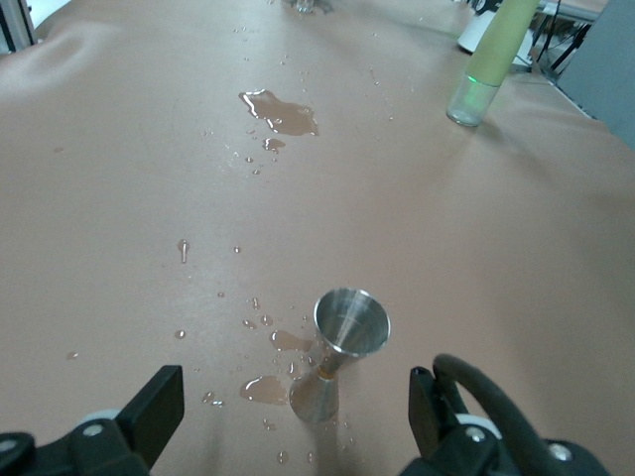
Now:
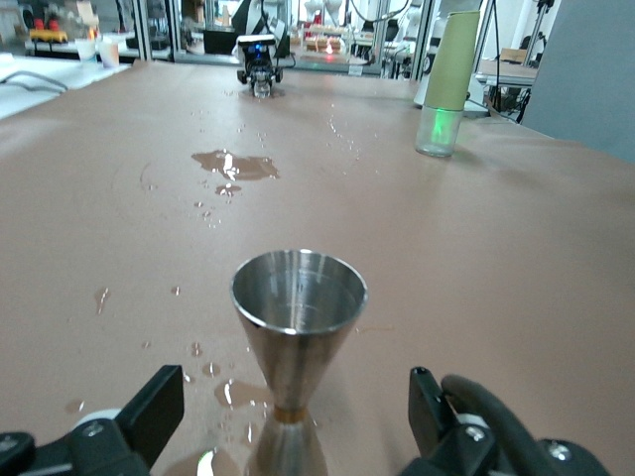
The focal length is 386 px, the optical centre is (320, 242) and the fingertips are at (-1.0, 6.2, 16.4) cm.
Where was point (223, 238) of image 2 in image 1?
[272, 201]
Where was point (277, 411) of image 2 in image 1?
[320, 369]
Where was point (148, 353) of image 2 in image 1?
[223, 302]
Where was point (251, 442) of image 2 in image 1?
[292, 374]
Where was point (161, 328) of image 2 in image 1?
[231, 282]
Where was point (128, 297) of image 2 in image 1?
[203, 250]
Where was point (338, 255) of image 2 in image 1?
[362, 232]
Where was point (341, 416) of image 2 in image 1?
[354, 375]
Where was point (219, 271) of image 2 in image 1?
[271, 235]
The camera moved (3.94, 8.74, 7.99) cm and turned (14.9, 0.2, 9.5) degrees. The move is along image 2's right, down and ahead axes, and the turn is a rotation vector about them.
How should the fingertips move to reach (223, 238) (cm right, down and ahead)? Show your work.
Match in image 1: (272, 201)
Lens distortion: small
With the camera's turn undone = (272, 201) rotated by (-14.9, -0.2, -9.5) degrees = (272, 310)
Shift in y = 310 − 238 = 72 px
Pixels from centre = 310 − 242 = 68 px
Depth = (focal length × move down − pixels from centre × move ahead) / shift = (386 × 8.74 − 68 × 7.99) / 72 = (3373.64 − 543.32) / 72 = 2830.32 / 72 = 39.3 cm
Right of the camera = (x − centre x) × depth / focal length = (223 − 320) × 39.3 / 386 = -9.9 cm
Down from the camera = (y − centre y) × depth / focal length = (238 − 242) × 39.3 / 386 = -0.4 cm
Offset = (right, down, depth) − fingertips = (-9.9, -0.4, 39.3) − (-1.0, 6.2, 16.4) = (-8.9, -6.6, 22.9) cm
Would closing now pinch that exact spot? no
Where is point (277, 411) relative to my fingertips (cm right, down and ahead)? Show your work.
Match in image 1: (320, 369)
Lens distortion: small
With the camera's turn undone = (320, 369) rotated by (-14.9, -0.2, -9.5) degrees = (351, 491)
Shift in y = 491 − 411 = 80 px
Pixels from centre = 491 − 242 = 249 px
Depth = (focal length × move down − pixels from centre × move ahead) / shift = (386 × 8.74 − 249 × 7.99) / 80 = (3373.64 − 1989.51) / 80 = 1384.13 / 80 = 17.3 cm
Right of the camera = (x − centre x) × depth / focal length = (277 − 320) × 17.3 / 386 = -1.9 cm
Down from the camera = (y − centre y) × depth / focal length = (411 − 242) × 17.3 / 386 = 7.6 cm
Offset = (right, down, depth) − fingertips = (-1.9, 7.6, 17.3) − (-1.0, 6.2, 16.4) = (-0.9, 1.4, 0.9) cm
Would closing now pinch that exact spot? maybe
